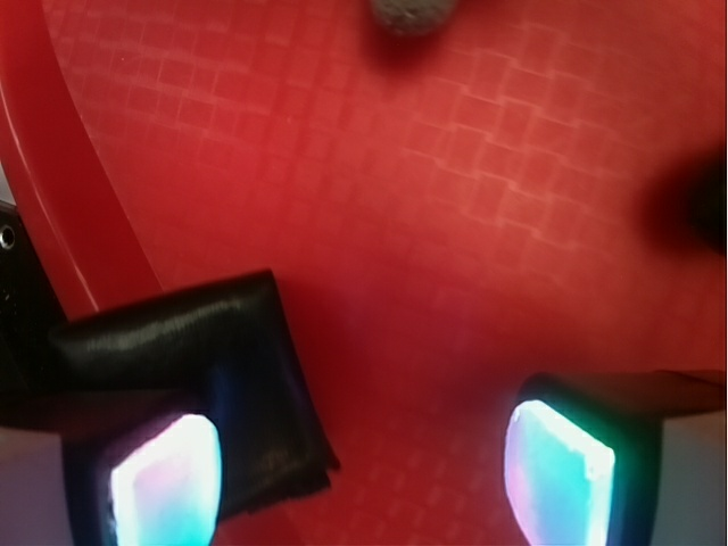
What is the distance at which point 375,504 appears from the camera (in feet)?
0.327

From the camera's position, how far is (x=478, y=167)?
3.29 inches

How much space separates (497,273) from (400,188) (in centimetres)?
3.0

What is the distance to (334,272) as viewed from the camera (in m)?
0.092

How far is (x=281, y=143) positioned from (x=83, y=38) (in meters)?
0.070

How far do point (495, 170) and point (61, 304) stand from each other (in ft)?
0.367

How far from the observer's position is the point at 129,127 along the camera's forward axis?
0.323 ft

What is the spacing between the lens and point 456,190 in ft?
0.279

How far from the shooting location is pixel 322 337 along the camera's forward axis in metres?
0.095

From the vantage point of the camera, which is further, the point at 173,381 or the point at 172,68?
the point at 172,68

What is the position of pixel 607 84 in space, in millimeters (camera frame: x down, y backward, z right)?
(-43, -77, 58)

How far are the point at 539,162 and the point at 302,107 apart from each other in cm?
5.6

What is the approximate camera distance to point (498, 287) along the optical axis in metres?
0.086

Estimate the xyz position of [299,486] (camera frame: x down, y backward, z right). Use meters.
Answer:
(0.043, -0.077, -0.010)

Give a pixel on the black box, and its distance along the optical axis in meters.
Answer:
(217, 375), 0.072 meters

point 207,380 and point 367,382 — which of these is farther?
point 367,382

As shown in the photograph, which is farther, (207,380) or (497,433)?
(497,433)

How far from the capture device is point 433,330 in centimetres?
9.0
